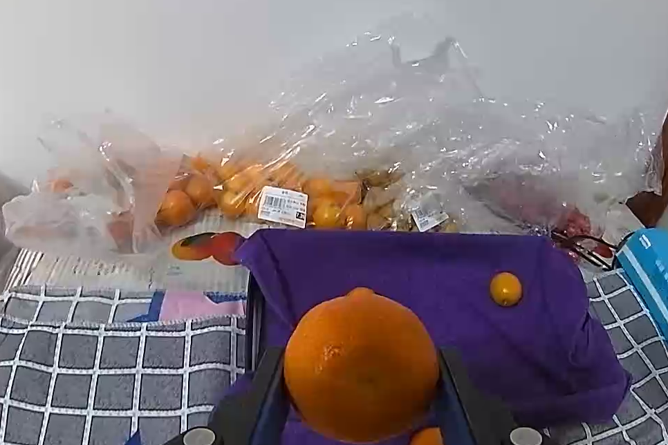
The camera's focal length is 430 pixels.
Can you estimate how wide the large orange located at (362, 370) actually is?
1.5in
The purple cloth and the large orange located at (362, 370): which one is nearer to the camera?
The large orange
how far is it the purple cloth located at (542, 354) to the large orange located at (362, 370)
13.4in
